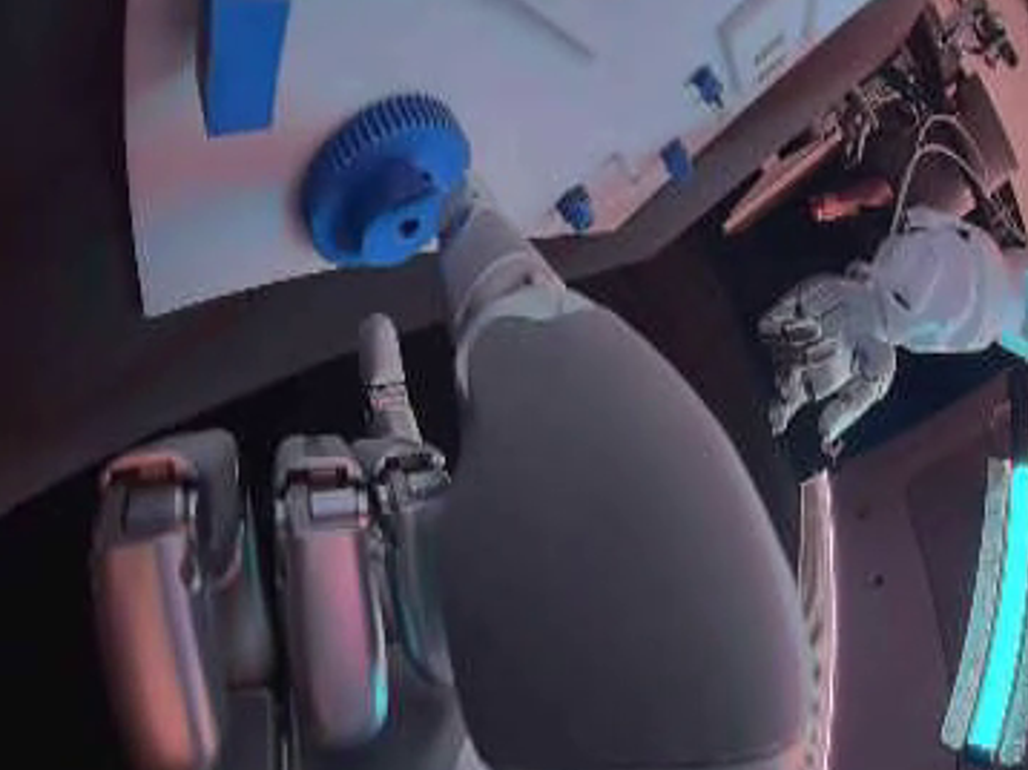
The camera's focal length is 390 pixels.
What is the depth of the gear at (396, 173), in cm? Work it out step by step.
Real span ~ 5.7 cm
Endpoints: (318, 252), (452, 118)
Span in pixels = sqrt((452 - 318)**2 + (252 - 118)**2) = 190 px
Distance from the camera = focal length * real span / span in pixels = 390 * 5.7 / 190 = 11.7 cm
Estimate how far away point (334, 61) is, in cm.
7.9
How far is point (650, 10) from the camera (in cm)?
11.1
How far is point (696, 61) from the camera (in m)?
0.163
